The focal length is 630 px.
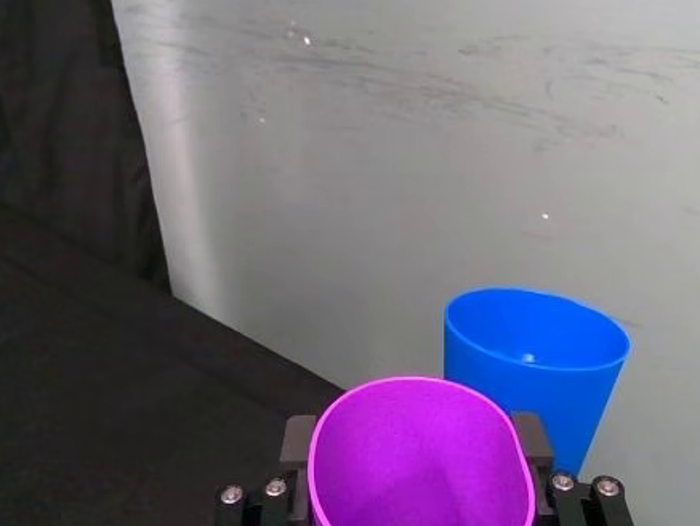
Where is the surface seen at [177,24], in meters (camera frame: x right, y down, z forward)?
(-0.243, -0.335, 0.873)

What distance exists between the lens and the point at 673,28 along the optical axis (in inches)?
19.38

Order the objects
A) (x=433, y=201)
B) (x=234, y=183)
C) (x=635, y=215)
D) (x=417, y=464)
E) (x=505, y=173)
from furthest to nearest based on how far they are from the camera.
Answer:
(x=234, y=183), (x=433, y=201), (x=505, y=173), (x=635, y=215), (x=417, y=464)

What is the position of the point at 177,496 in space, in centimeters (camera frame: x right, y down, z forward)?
(-10.2, 13.8, 38.2)

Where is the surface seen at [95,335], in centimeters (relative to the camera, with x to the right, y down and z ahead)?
(-20.7, 5.9, 52.1)

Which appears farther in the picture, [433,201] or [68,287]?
[433,201]

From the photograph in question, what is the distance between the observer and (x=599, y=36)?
0.531m

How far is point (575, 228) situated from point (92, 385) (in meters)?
0.453

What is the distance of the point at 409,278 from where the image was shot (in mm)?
783

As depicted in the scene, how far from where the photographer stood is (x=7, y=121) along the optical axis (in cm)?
79.8

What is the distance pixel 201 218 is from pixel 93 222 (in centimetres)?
17.8

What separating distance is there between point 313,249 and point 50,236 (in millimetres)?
333

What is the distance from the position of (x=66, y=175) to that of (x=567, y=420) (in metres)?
0.809

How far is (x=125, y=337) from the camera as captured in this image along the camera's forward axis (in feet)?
1.711

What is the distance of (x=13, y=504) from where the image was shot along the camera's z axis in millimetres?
377

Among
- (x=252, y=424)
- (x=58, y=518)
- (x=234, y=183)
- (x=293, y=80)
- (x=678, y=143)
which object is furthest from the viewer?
(x=234, y=183)

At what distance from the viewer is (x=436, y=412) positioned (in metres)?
0.166

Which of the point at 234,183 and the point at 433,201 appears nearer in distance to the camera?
the point at 433,201

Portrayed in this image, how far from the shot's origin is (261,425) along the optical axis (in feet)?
1.414

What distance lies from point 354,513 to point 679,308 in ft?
1.677

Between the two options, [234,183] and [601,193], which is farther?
[234,183]

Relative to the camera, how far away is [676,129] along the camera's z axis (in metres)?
0.521

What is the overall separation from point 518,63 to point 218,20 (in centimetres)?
42.7
